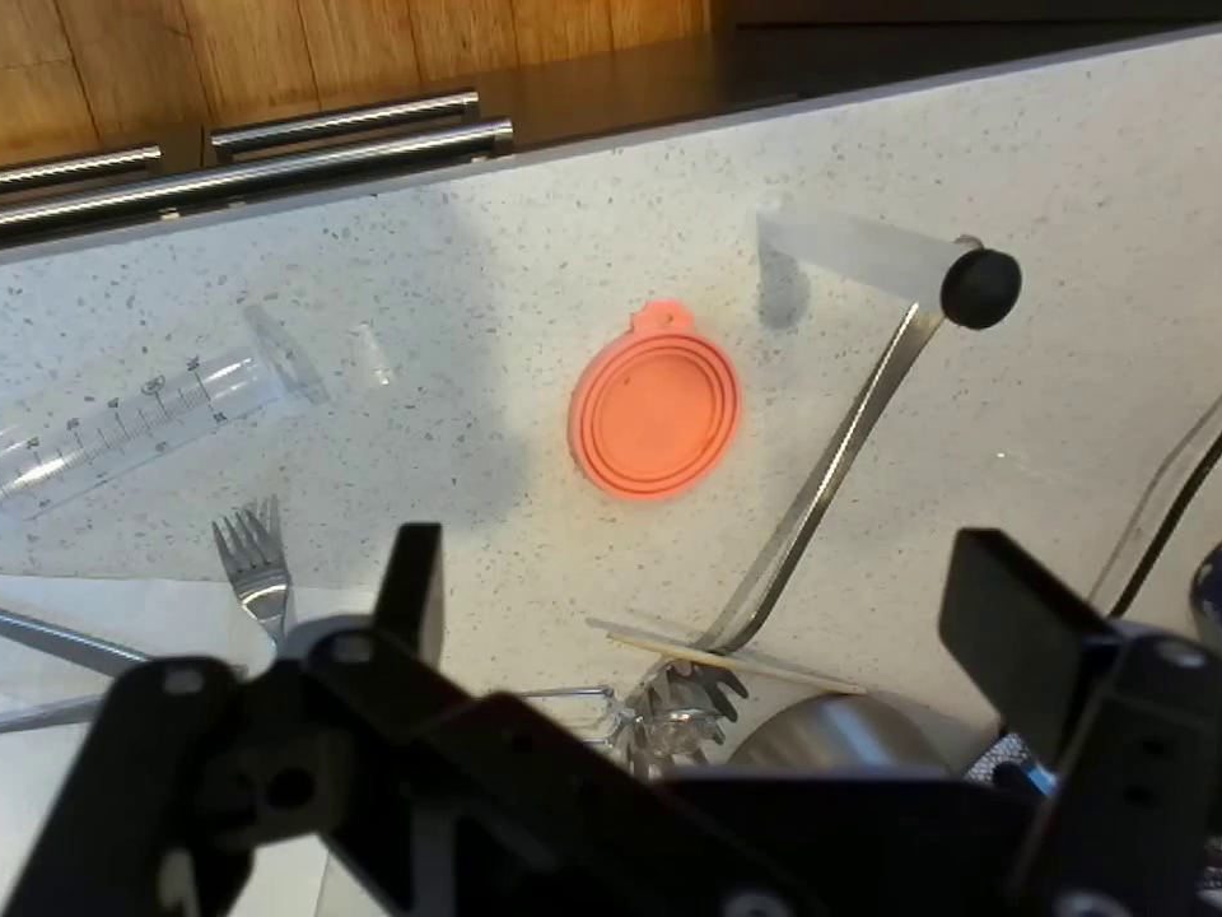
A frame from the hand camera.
1. I'd like to know the width of the coral lid @ (656, 409). [metres]
0.093
2. Give the 3D distance separating the coral lid @ (656, 409) and the steel carafe @ (835, 732). [metres]
0.262
3. Find the depth of the thin pale stick @ (738, 664). [metres]
0.545
4. I want the one farther from the camera, the steel carafe @ (835, 732) or the coral lid @ (656, 409).
steel carafe
5. How far is the metal pasta server @ (835, 471) from where the picture was taken? [metres]
0.531
